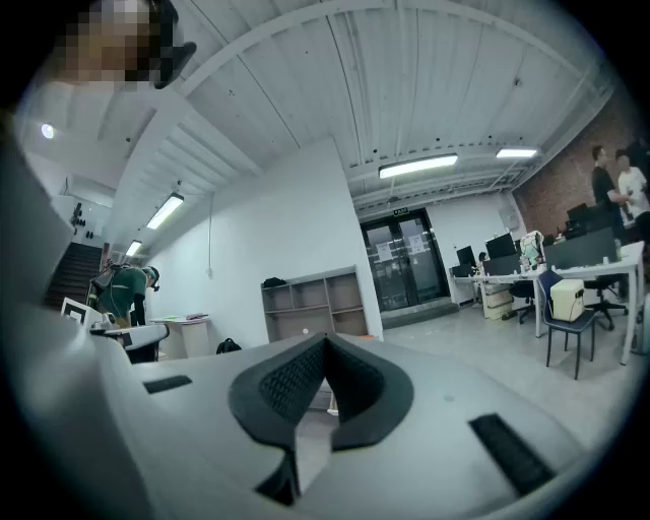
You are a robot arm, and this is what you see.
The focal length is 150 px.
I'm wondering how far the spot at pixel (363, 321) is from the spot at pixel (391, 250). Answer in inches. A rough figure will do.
115 in
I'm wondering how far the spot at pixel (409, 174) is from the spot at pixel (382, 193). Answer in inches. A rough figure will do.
25 in
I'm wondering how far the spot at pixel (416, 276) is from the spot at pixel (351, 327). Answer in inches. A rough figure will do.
118 in
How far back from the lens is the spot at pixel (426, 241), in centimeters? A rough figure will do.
343 cm
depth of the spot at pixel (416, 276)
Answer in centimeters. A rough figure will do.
339 cm
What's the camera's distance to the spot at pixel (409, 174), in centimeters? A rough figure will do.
240 cm
